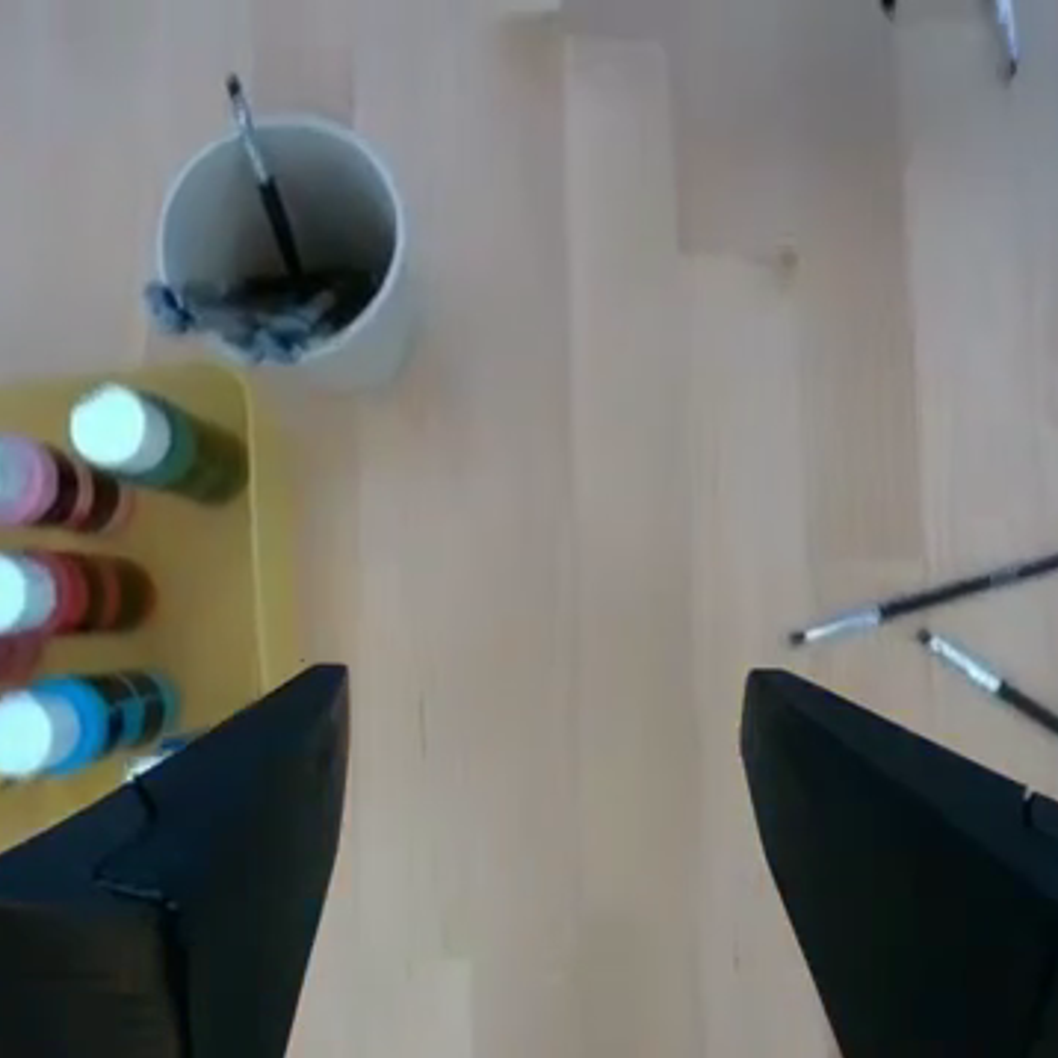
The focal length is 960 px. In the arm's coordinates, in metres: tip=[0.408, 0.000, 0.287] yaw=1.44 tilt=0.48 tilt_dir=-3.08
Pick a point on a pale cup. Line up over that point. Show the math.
Pale cup: pixel (359, 353)
Spot straight below the gripper: (555, 673)
Gap right in the image ≈ -0.066 m
Gap up in the image ≈ 0.113 m
Image right, in the arm's axes = (cos(yaw), sin(yaw)) = (cos(1.44), sin(1.44)) = (0.130, 0.991)
Image up, in the arm's axes = (-sin(yaw), cos(yaw)) = (-0.991, 0.130)
Move = gap right × image right + gap up × image up = -0.066 × (0.130, 0.991) + 0.113 × (-0.991, 0.130) = (-0.121, -0.051) m
Target = tip + move = (0.408, 0.000) + (-0.121, -0.051) = (0.287, -0.051) m
Distance to move = √((-0.121)² + (-0.051)²) = 0.131 m
Already lined up (within 0.02 m)? 0.131 ≥ 0.02, so no
